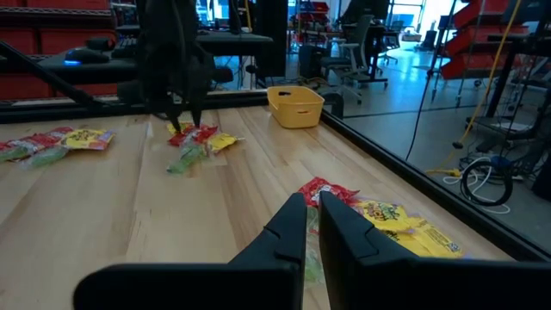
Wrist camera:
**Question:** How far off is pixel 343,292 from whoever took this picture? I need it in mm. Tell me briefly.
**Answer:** It's 72 mm away.

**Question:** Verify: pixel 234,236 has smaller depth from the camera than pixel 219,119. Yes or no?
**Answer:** Yes

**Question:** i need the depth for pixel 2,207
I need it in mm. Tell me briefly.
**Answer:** 342 mm.

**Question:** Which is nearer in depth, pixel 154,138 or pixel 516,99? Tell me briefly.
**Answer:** Pixel 154,138 sits closer.

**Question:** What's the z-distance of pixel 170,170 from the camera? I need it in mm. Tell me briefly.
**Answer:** Estimated at 433 mm.

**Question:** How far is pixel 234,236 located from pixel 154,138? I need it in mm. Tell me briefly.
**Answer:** 329 mm or so.

